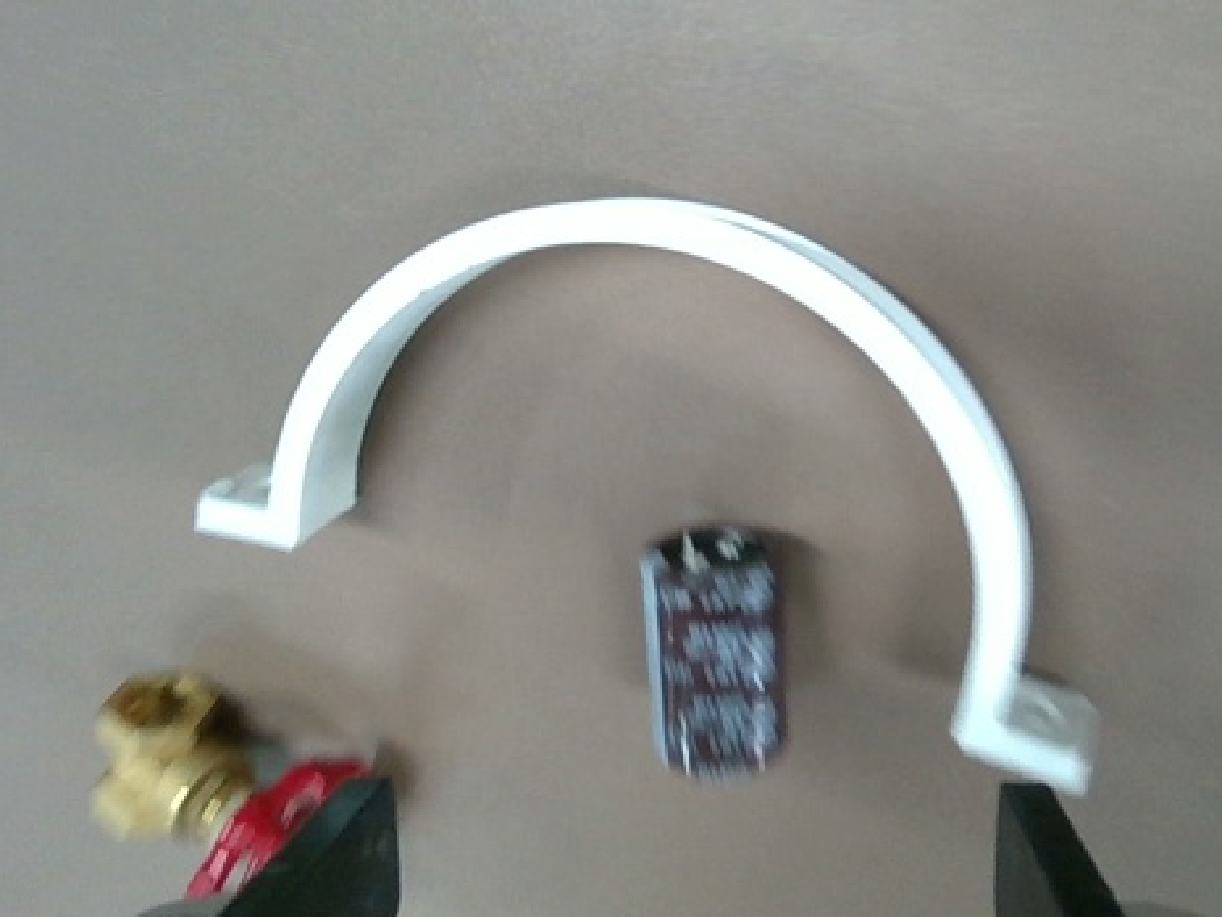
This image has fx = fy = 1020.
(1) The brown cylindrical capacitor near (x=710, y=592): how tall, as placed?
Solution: About 2.7 centimetres.
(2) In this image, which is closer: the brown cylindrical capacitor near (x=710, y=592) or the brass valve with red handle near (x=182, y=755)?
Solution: The brown cylindrical capacitor.
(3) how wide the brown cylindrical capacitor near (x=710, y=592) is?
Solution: About 2.7 centimetres.
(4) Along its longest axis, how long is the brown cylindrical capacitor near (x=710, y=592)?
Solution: About 5.3 centimetres.
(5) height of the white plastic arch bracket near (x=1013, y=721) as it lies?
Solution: About 2.5 centimetres.
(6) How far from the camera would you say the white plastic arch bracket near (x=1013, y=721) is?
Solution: About 20.1 centimetres.
